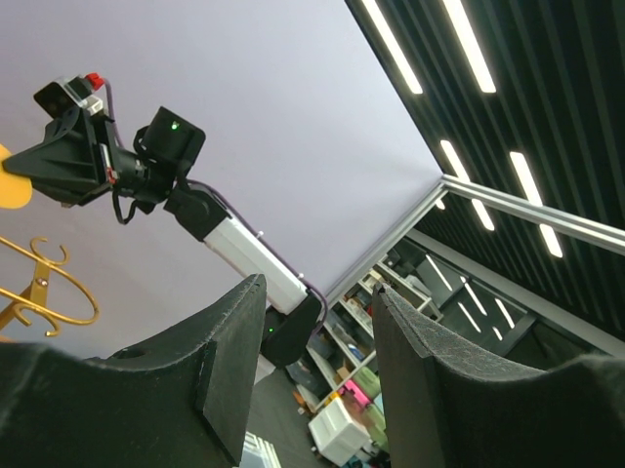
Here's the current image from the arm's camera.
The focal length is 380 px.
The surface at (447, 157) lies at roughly 3.45 m from the camera.
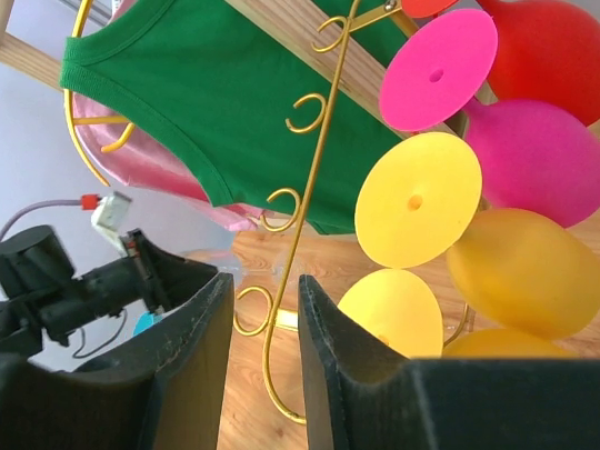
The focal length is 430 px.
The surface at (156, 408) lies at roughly 0.06 m from the camera.
